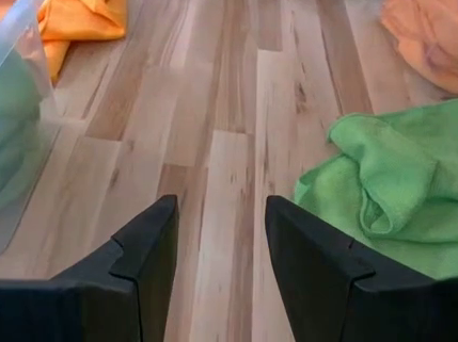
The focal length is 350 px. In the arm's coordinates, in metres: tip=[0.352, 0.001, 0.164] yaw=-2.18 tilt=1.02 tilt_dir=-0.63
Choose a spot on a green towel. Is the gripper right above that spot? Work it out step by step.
Green towel: at (423, 191)
Where the gripper would land: (201, 332)
Offset right in the image ≈ 0.186 m
Offset up in the image ≈ 0.103 m
Image right, in the arm's axes = (cos(yaw), sin(yaw)) = (cos(-2.18), sin(-2.18)) = (-0.572, -0.820)
Image up, in the arm's axes = (-sin(yaw), cos(yaw)) = (0.820, -0.572)
Move = offset right × image right + offset up × image up = 0.186 × (-0.572, -0.820) + 0.103 × (0.820, -0.572) = (-0.022, -0.211) m
Goal = tip + move = (0.352, 0.001) + (-0.022, -0.211) = (0.330, -0.210) m
Distance to move = √((-0.022)² + (-0.211)²) = 0.212 m
Lined up (within 0.02 m)? 0.212 ≥ 0.02, so no
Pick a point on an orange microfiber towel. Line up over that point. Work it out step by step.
Orange microfiber towel: at (83, 7)
Where the gripper would land: (201, 332)
Offset right in the image ≈ -0.151 m
Offset up in the image ≈ 0.370 m
Image right, in the arm's axes = (cos(yaw), sin(yaw)) = (cos(-2.18), sin(-2.18)) = (-0.572, -0.820)
Image up, in the arm's axes = (-sin(yaw), cos(yaw)) = (0.820, -0.572)
Move = offset right × image right + offset up × image up = -0.151 × (-0.572, -0.820) + 0.370 × (0.820, -0.572) = (0.390, -0.088) m
Goal = tip + move = (0.352, 0.001) + (0.390, -0.088) = (0.742, -0.087) m
Distance to move = √(0.390² + (-0.088)²) = 0.400 m
Already lined up (within 0.02 m)? 0.400 ≥ 0.02, so no
